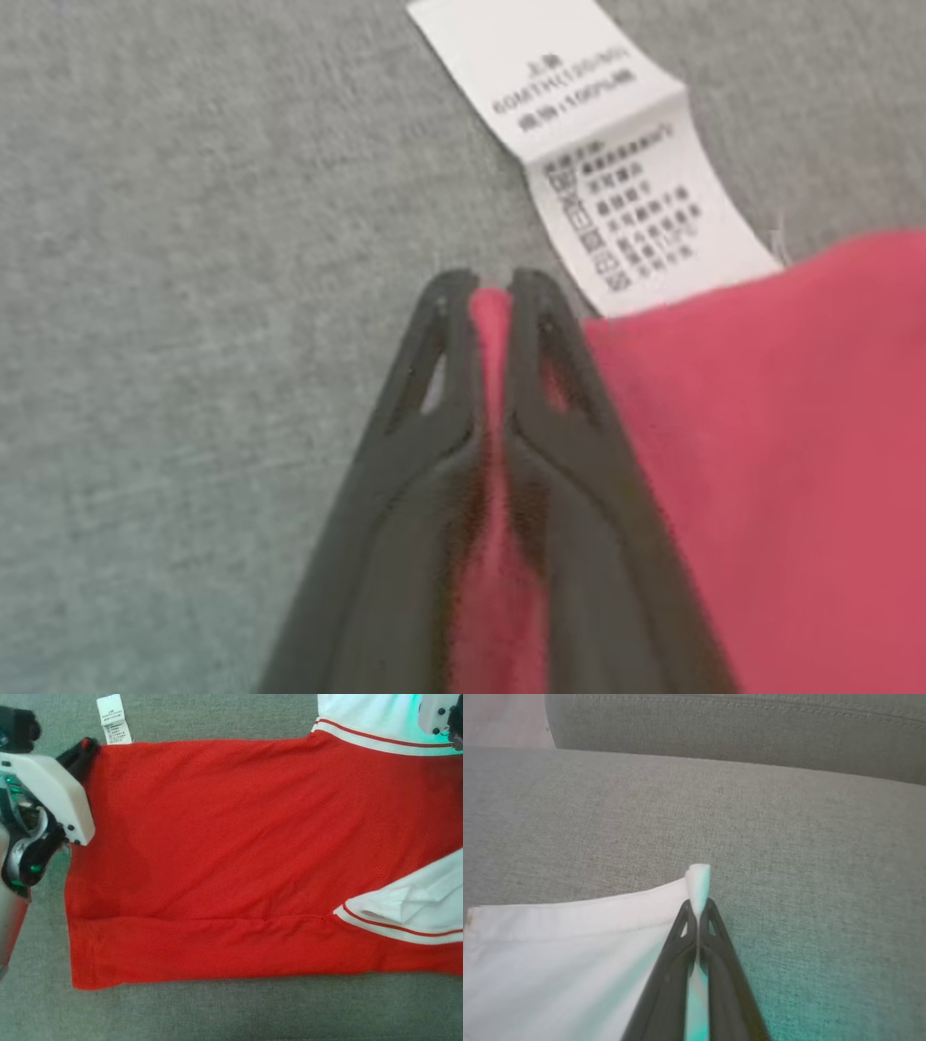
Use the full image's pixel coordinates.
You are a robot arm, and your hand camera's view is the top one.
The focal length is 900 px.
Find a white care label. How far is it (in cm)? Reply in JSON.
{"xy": [599, 141], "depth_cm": 13.0}
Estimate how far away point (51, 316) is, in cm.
11.4
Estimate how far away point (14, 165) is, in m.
0.12
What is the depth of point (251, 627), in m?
0.10
